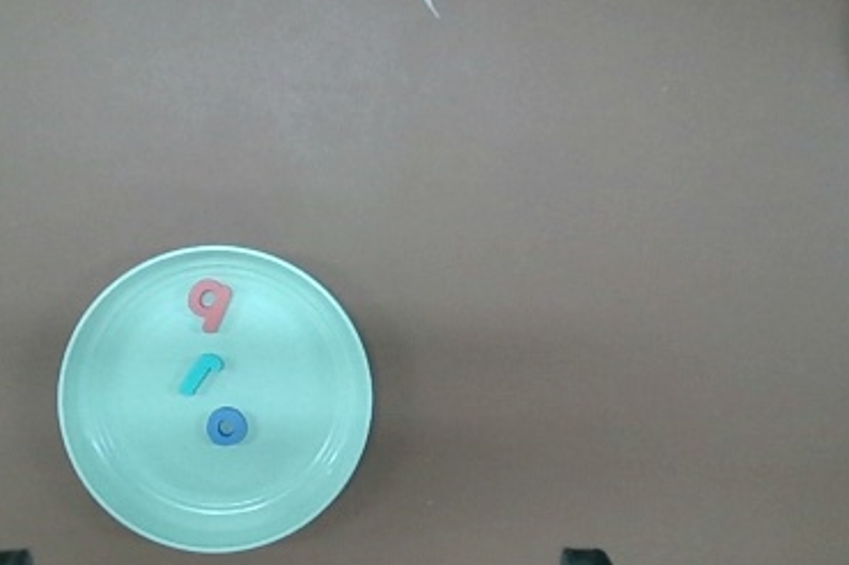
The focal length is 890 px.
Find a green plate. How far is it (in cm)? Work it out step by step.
Location: (214, 382)
Endpoints: (60, 398), (370, 398)
Span in pixels = 370 - 60 = 310 px
True span ~ 19.6 cm
Depth = focal length * true span / span in pixels = 890 * 19.6 / 310 = 56.3 cm
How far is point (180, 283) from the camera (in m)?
0.576
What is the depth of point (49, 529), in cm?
58.8
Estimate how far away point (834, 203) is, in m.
0.607
